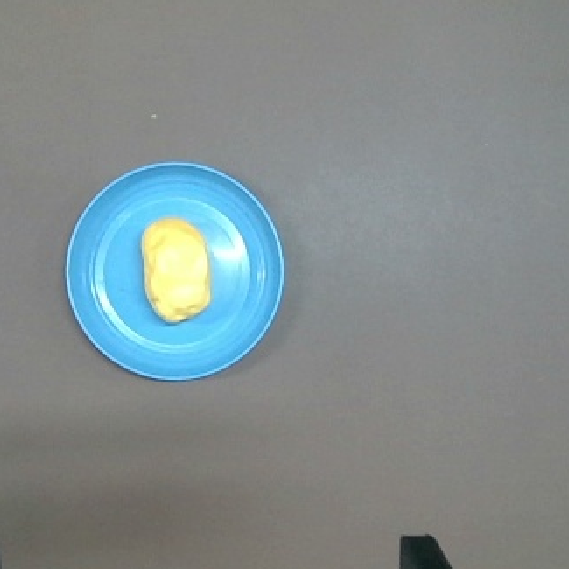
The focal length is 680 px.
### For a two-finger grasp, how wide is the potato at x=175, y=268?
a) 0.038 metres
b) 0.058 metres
b

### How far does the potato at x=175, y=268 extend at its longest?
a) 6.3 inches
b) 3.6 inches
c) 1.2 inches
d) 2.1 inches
b

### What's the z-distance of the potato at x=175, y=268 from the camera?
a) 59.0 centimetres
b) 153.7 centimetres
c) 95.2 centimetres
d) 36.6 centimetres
a

